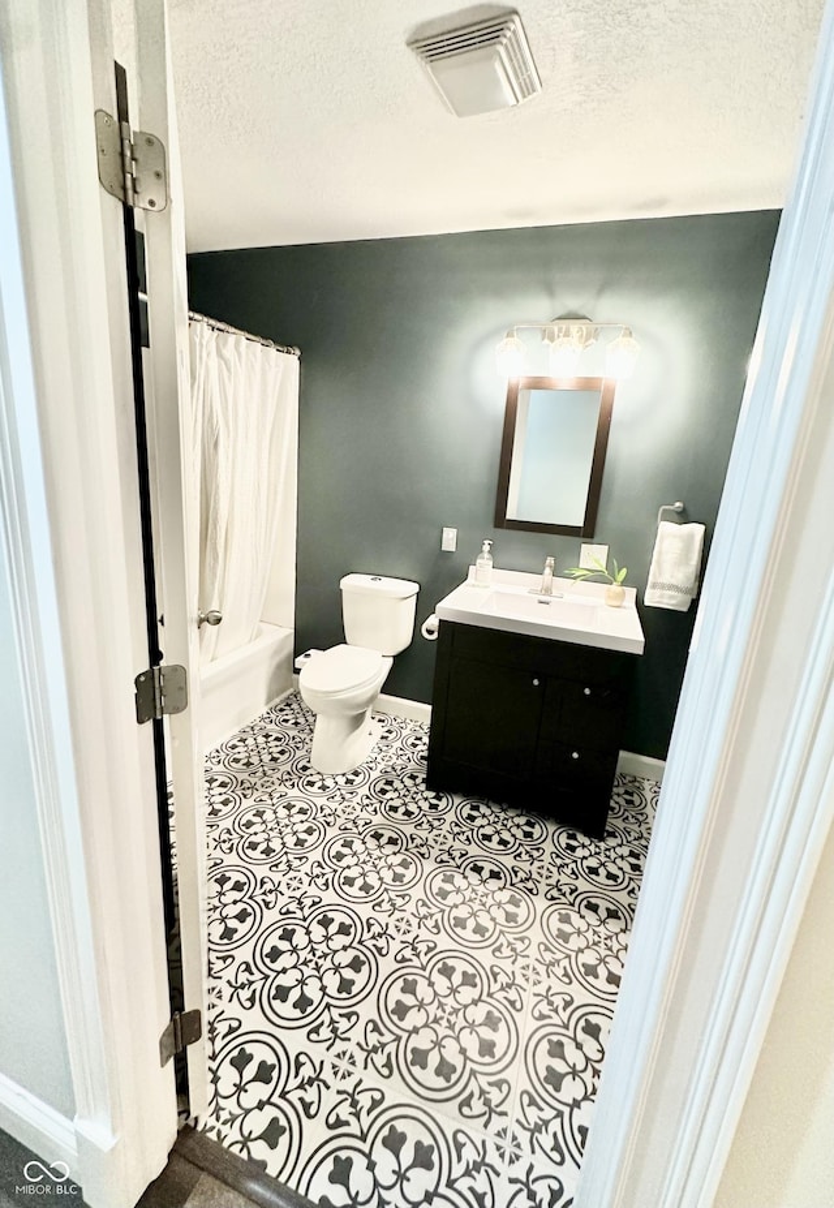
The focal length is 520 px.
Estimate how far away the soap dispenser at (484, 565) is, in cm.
244.5
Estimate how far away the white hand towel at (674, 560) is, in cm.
213.3
